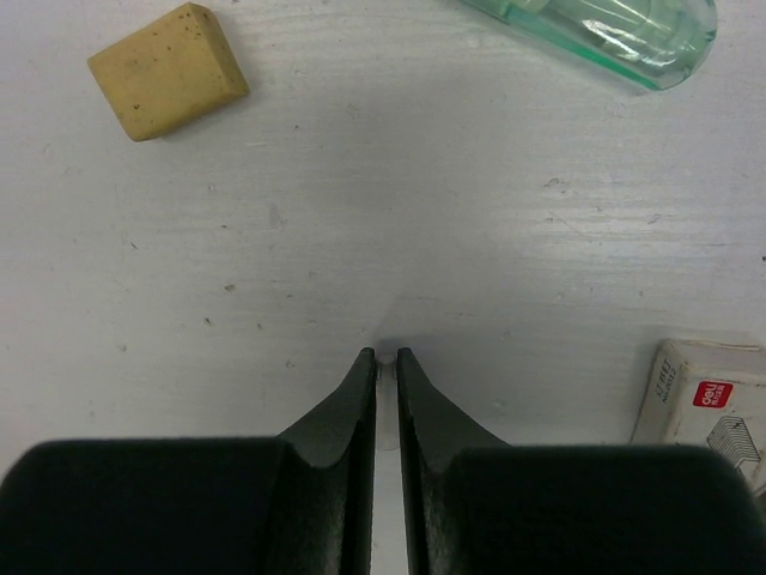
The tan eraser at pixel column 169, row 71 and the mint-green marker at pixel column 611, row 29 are 0.105 meters apart.
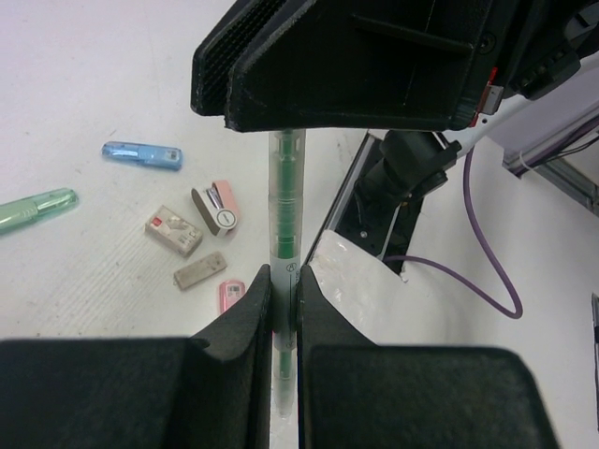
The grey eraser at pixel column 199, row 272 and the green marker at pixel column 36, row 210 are 0.166 meters apart.
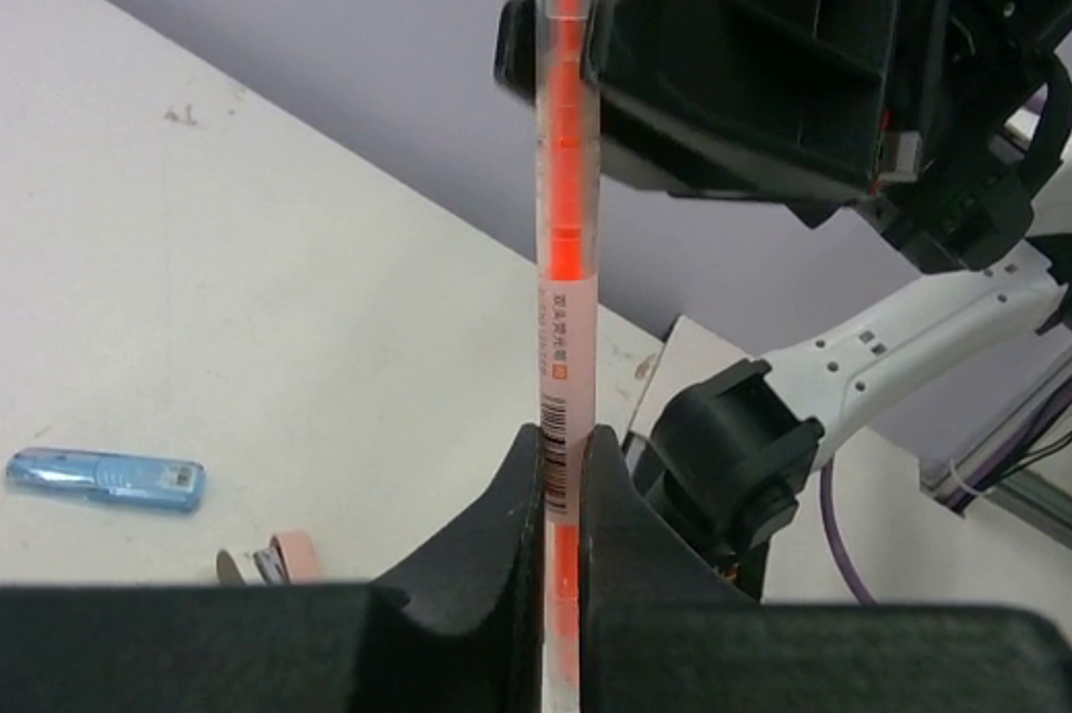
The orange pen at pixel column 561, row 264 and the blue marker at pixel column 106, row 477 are 0.364 meters apart.
